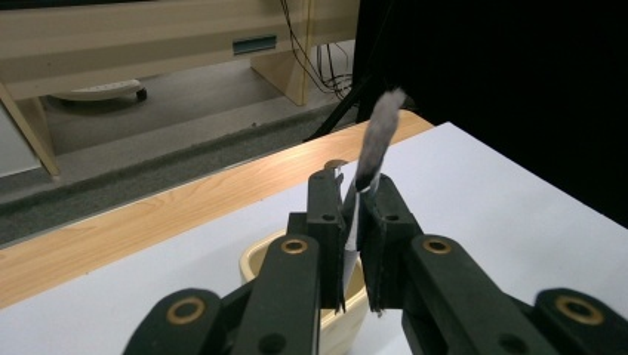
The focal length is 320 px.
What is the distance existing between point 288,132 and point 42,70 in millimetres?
966

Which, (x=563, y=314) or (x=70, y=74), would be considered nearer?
(x=563, y=314)

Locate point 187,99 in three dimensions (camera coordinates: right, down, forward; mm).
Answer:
(-691, -425, 1761)

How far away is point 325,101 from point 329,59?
25.0 centimetres

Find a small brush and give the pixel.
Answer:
(373, 148)

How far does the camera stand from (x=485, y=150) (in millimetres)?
549

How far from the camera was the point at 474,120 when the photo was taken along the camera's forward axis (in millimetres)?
1188

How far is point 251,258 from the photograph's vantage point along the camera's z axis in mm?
234

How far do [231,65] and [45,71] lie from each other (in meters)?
1.183

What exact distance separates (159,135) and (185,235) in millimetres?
1302

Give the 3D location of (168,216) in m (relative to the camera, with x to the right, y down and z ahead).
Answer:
(-0.184, 0.051, 0.407)

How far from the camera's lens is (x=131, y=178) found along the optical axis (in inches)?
50.78

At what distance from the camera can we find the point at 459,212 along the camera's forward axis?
0.433m

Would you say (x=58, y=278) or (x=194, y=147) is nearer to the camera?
(x=58, y=278)

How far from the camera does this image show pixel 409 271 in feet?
0.234

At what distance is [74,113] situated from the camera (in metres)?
1.579

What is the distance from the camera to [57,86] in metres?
1.107

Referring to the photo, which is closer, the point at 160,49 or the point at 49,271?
the point at 49,271
